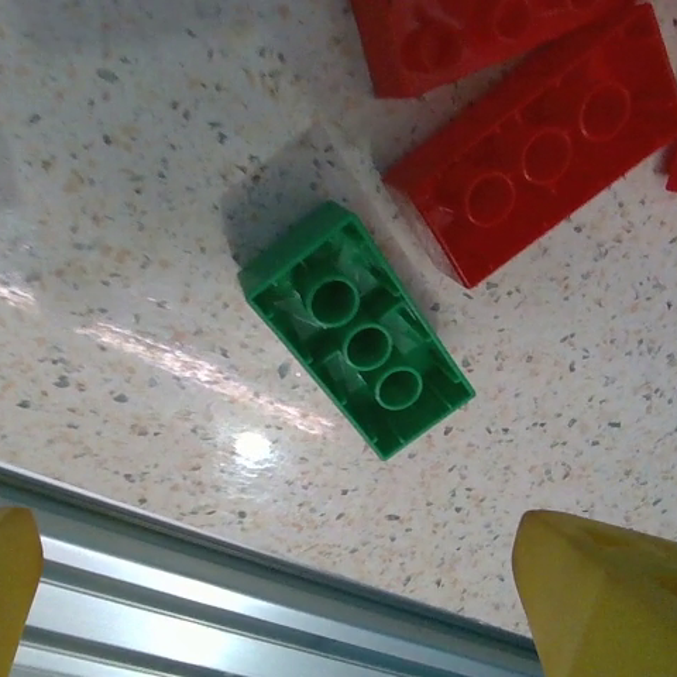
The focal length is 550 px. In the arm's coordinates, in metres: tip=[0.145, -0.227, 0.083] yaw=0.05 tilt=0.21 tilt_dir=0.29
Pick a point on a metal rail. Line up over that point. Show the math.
Metal rail: pixel (168, 593)
Spot straight below the gripper: (224, 359)
Offset right in the image: about -0.023 m
Offset up in the image: about -0.086 m
Image right, in the arm's axes = (cos(yaw), sin(yaw)) = (cos(0.05), sin(0.05)) = (0.999, 0.050)
Image up, in the arm's axes = (-sin(yaw), cos(yaw)) = (-0.050, 0.999)
Move = offset right * image right + offset up * image up = -0.023 * (0.999, 0.050) + (-0.086) * (-0.050, 0.999) = (-0.019, -0.087) m
New position = tip + move = (0.145, -0.227) + (-0.019, -0.087) = (0.126, -0.314) m
Length of the move = sqrt((-0.019)^2 + (-0.087)^2) = 0.089 m
Lined up already (within 0.02 m)? 0.089 >= 0.02, so no
